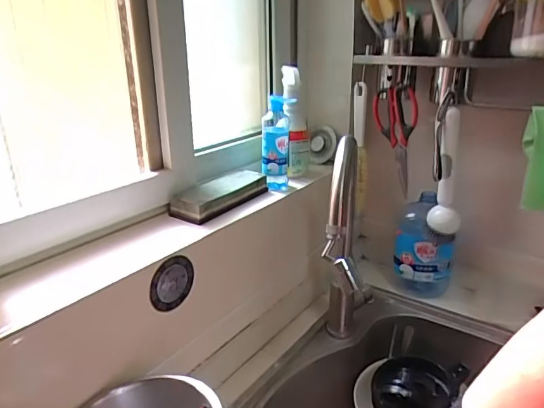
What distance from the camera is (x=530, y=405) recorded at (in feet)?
0.90

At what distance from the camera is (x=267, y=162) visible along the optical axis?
0.81m

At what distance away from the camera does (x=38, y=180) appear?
0.81m

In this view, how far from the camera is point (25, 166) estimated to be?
802mm

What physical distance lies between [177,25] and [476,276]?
779mm

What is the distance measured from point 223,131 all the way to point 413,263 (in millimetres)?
565

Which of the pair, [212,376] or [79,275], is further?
[212,376]

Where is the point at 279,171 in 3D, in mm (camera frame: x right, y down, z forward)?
(14, -60, 831)

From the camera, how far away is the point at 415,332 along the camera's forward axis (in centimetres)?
89.1

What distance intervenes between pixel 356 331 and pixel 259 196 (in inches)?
12.58

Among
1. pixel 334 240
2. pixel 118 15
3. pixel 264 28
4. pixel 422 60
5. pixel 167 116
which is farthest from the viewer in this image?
pixel 264 28

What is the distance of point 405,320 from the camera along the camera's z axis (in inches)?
35.92

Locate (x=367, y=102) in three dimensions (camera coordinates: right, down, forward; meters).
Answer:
(0.194, -0.206, 0.902)

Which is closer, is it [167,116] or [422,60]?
[167,116]

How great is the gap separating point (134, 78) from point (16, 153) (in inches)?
11.80

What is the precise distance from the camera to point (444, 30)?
2.597ft

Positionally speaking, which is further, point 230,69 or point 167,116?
point 230,69

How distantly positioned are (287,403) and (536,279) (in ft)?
1.85

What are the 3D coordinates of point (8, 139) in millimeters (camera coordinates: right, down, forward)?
(-459, -113, 797)

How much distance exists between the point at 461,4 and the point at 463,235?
0.46 m

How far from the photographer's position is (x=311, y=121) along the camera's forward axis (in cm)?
99.1

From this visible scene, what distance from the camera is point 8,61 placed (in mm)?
716

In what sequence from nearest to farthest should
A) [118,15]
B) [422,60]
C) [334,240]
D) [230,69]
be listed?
[334,240]
[118,15]
[422,60]
[230,69]
